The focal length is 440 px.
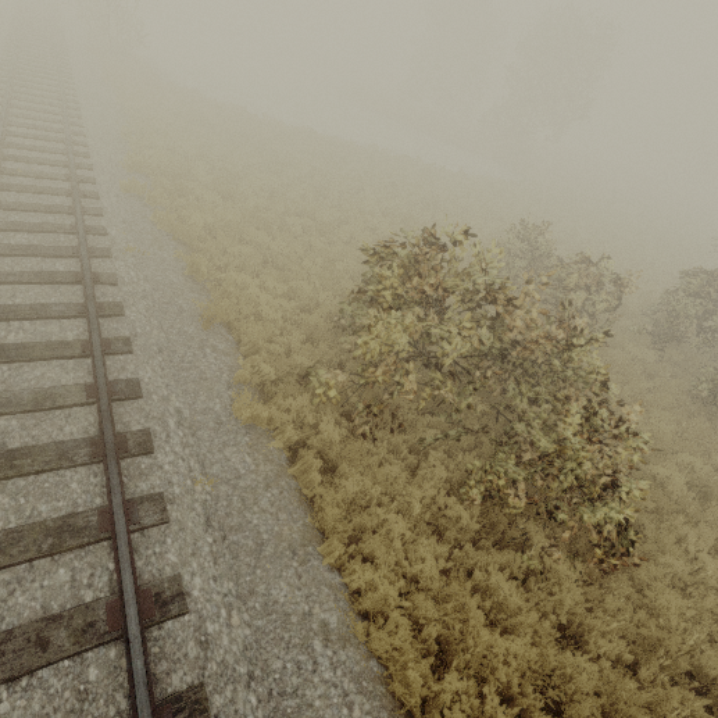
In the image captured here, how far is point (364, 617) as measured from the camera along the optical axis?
5.33 m

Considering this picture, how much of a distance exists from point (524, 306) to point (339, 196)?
13.0 metres

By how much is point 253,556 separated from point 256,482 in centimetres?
103

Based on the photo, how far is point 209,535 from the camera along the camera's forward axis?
5.12 meters

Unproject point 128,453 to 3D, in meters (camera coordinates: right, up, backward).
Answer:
(-2.85, -1.17, -5.56)

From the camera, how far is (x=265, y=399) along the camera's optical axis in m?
7.86

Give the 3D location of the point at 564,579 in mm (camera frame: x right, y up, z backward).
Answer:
(2786, -2988, -5948)

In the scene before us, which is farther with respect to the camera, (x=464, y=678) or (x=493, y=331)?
(x=493, y=331)

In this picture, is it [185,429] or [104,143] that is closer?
[185,429]

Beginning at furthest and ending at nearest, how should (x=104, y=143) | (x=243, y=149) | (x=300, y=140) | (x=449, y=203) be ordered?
(x=300, y=140), (x=449, y=203), (x=243, y=149), (x=104, y=143)

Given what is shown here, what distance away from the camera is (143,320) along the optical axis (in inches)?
308

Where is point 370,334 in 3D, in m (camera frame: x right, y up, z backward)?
(0.17, 0.36, -6.44)

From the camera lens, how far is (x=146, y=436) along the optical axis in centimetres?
582

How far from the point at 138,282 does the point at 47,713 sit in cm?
693

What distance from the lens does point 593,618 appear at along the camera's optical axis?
607 centimetres

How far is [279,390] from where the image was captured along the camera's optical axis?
26.6 ft

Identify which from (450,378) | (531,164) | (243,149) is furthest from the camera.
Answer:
(531,164)

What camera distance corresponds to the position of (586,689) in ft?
16.6

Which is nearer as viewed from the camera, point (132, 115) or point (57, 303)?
point (57, 303)
